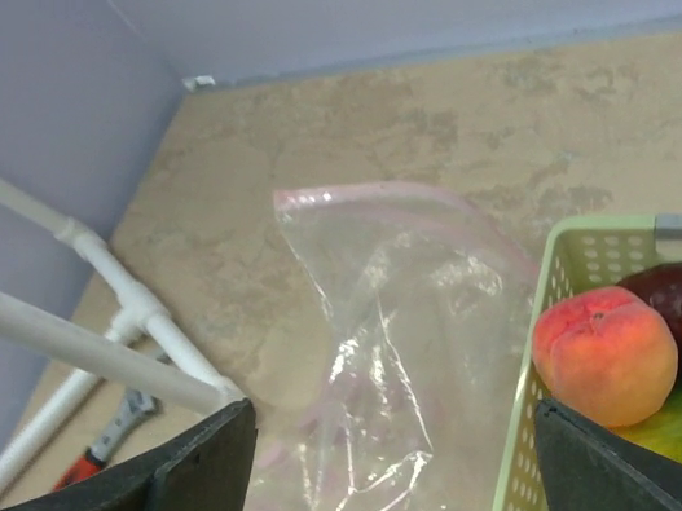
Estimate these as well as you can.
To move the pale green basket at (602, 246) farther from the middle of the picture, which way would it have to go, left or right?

right

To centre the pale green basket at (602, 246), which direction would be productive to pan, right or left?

right

